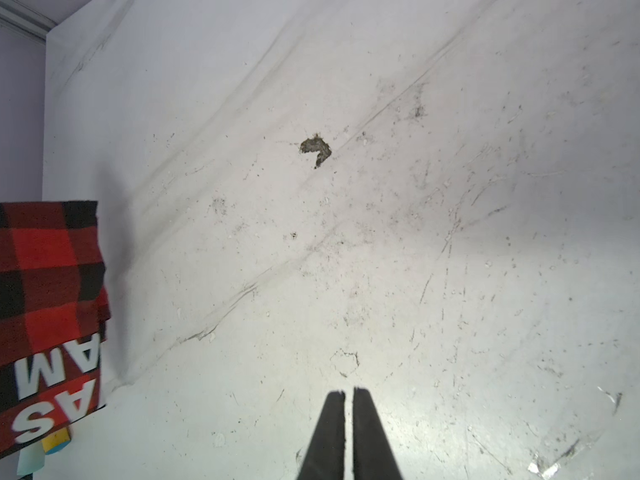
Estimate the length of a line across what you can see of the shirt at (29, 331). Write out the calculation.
Physical span ≈ 21.8 cm
Opposite edges: (29, 202), (29, 444)
Span in pixels = 444 − 202 = 242 px
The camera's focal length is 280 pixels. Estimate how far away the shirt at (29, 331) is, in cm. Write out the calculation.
Depth = focal length × physical span / span in pixels = 280 × 21.8 / 242 = 25.2 cm
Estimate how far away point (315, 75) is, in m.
0.249
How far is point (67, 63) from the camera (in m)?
0.441
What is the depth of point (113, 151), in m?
0.377
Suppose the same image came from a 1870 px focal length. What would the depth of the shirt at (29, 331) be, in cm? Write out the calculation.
Depth = focal length × physical span / span in pixels = 1870 × 21.8 / 242 = 168.5 cm
